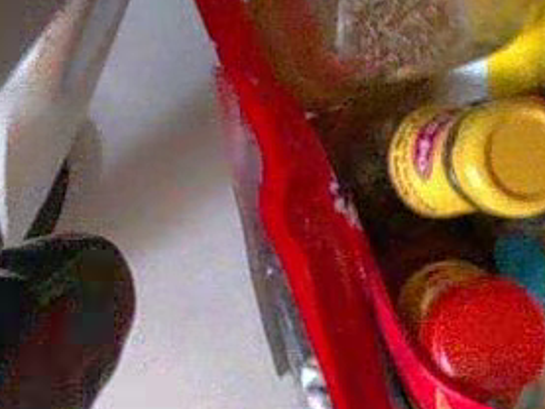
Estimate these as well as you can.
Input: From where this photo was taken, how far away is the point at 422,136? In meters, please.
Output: ~0.203 meters
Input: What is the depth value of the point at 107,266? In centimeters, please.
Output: ~9.4 centimeters
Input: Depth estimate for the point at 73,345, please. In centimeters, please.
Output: ~8.4 centimeters
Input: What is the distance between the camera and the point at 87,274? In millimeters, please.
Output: ~88 millimeters
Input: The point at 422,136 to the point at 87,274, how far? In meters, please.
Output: ~0.131 meters
